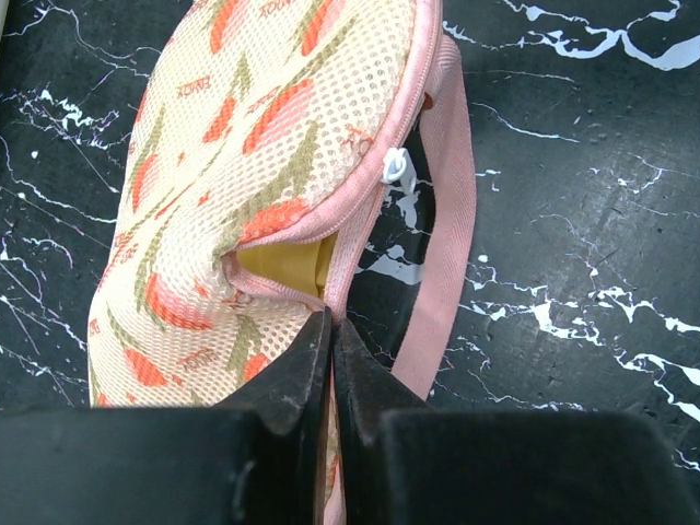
**Question:** How far forward, along the gripper's axis, is the bag seen at (x=296, y=82) from the tips of the jaws, in millimetres? Roughly is fine.
**Answer:** 56

**Question:** Would you say the bag seen at (x=296, y=82) is left or right of the gripper?
**Answer:** left

